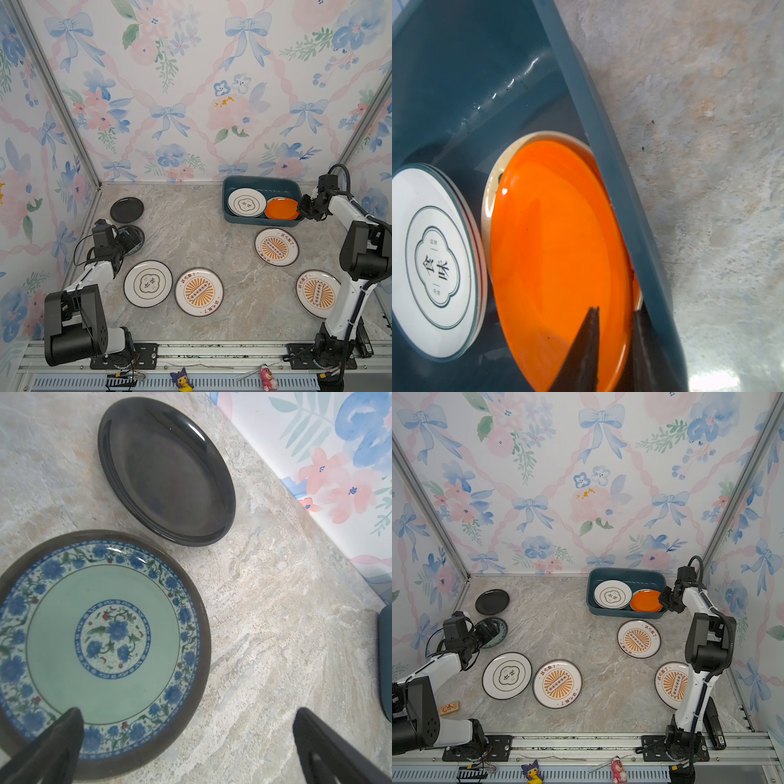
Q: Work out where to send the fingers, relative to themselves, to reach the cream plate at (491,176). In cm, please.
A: 9.5 to the left, 2.3 up and 9.9 forward
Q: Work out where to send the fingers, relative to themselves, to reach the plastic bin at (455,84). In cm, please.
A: 12.5 to the left, 8.3 up and 13.3 forward
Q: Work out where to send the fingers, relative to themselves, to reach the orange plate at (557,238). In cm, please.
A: 3.3 to the left, 0.7 up and 4.5 forward
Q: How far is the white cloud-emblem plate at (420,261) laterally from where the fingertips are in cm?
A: 20.8 to the left
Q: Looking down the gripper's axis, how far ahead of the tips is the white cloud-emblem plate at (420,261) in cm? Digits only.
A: 12.3
